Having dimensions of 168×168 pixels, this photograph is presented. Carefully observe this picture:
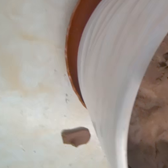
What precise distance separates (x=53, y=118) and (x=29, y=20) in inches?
4.59

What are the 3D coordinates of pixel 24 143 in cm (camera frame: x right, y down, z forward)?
(-6.8, 6.8, 30.2)

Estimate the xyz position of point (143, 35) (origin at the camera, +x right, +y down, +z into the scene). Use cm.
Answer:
(3.1, -2.3, 10.7)

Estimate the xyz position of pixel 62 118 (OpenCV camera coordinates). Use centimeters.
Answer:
(-2.3, 4.1, 30.1)

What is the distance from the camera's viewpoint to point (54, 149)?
315 mm

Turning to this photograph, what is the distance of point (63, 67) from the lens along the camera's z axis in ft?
0.901

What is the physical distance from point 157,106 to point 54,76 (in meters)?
0.138

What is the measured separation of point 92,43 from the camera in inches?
7.62

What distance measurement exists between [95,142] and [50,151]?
6.0 cm

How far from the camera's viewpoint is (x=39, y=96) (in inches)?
11.15

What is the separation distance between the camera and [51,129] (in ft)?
0.994

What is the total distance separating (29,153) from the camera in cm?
30.9

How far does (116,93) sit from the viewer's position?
118mm

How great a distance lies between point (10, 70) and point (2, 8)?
0.203ft

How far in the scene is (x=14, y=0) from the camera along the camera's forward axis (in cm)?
23.9

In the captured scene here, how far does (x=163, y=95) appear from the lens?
17.9 cm
